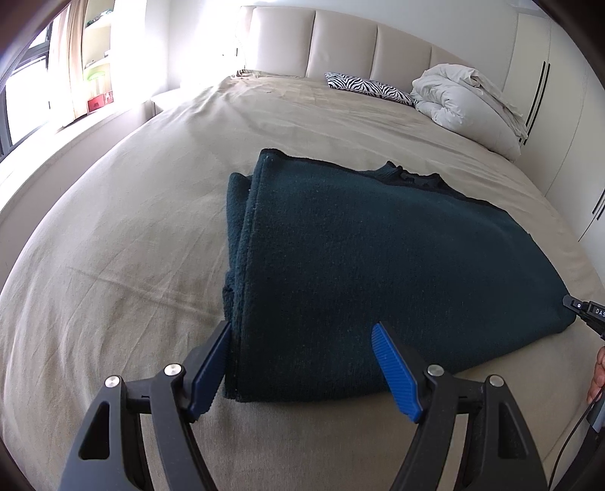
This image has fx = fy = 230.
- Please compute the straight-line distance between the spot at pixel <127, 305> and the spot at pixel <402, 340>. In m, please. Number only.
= 0.179
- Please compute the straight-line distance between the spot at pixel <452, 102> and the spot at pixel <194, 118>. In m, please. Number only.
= 1.068
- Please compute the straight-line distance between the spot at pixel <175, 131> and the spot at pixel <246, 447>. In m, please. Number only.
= 0.449
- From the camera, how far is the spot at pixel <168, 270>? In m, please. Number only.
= 0.144
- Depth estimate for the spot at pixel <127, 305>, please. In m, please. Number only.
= 0.120
